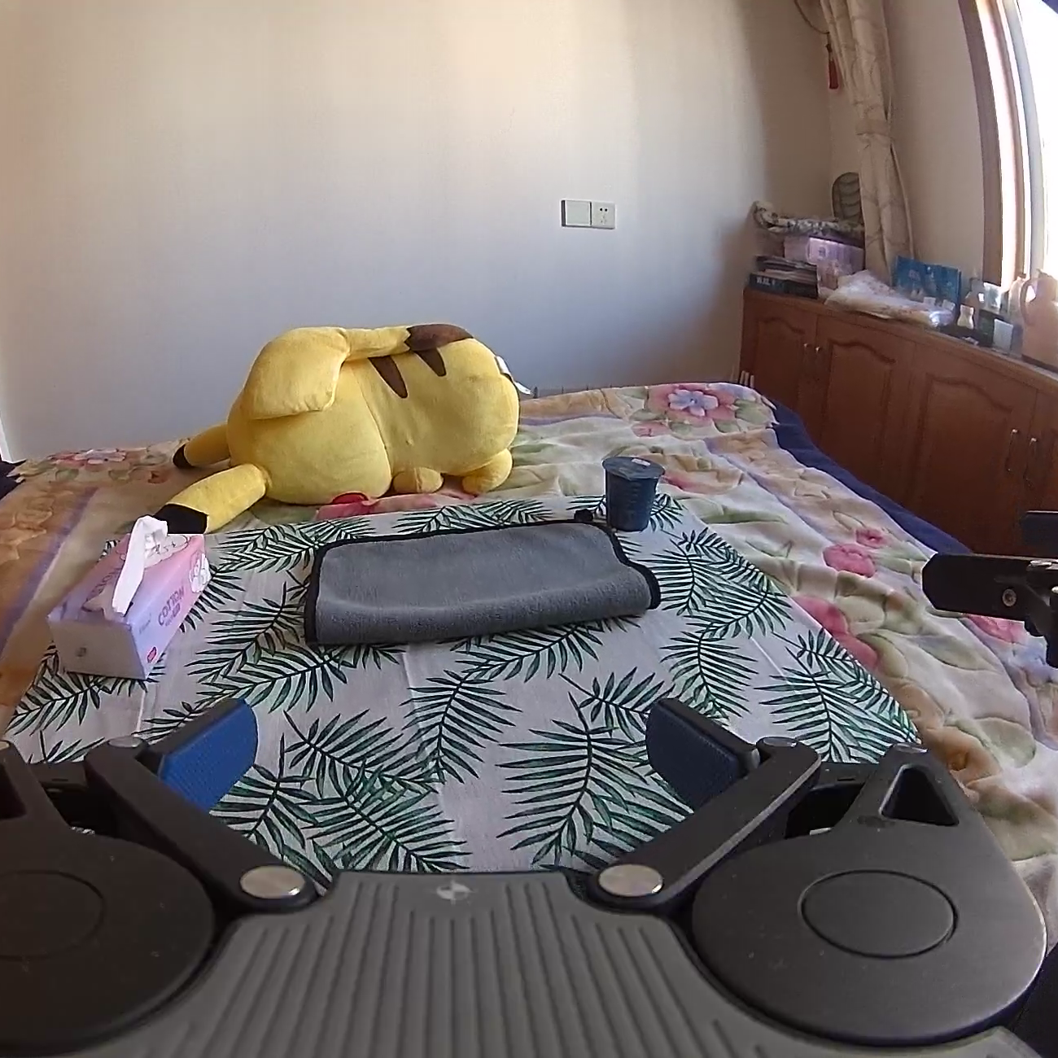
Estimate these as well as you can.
[request] After a pan to centre the yellow plush toy that goes twice as far as needed, on which side of centre does the yellow plush toy end up, left or right?
[reply] Right.
[request] From the camera's view, the space between the pink tissue pack and the dark blue cup lies on which side of the pink tissue pack, left or right?
[reply] Right.
[request] If I flick the yellow plush toy sideways toward whichever left-or-right border of the image is farthest, does it go left or right?
[reply] Right.
[request] Would the left-right distance between the pink tissue pack and the dark blue cup start shrinking if the pink tissue pack rolled toward the right of the picture?
[reply] Yes.
